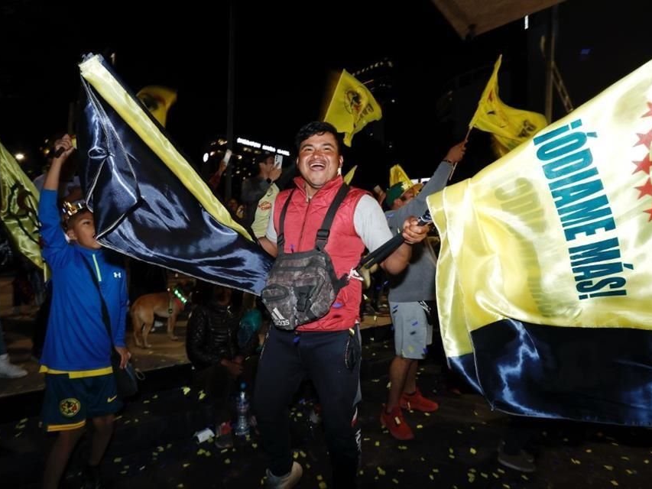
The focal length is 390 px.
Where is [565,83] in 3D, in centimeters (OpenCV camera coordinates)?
(664, -446, 1086)

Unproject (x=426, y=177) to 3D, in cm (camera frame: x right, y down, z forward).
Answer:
(968, -640, 3746)

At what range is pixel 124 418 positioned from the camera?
3.71m

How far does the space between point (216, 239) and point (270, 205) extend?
2.76 meters

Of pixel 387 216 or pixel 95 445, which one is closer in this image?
pixel 95 445

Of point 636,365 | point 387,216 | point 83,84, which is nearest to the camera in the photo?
point 636,365

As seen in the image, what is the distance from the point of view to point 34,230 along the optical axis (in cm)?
378

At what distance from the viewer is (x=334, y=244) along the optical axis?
2.43 metres

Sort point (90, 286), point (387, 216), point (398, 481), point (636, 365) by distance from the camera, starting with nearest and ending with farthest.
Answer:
point (636, 365) < point (90, 286) < point (398, 481) < point (387, 216)

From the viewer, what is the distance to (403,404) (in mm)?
4494

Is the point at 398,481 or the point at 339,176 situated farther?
the point at 398,481

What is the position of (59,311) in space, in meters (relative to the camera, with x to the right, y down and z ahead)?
(-1.78, 0.45, 2.61)

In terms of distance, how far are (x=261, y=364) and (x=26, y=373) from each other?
319 cm

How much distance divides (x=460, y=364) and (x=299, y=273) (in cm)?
101

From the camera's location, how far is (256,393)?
2549 millimetres

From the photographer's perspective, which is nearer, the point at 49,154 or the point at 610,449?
the point at 49,154

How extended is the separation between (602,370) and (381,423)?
2702mm

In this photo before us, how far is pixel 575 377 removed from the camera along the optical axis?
1.88 m

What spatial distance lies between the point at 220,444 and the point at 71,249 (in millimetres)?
2158

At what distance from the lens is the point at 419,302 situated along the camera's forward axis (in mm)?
3899

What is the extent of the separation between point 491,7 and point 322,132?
2.24 meters

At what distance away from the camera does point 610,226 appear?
1.72 m

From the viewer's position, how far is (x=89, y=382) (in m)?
2.59
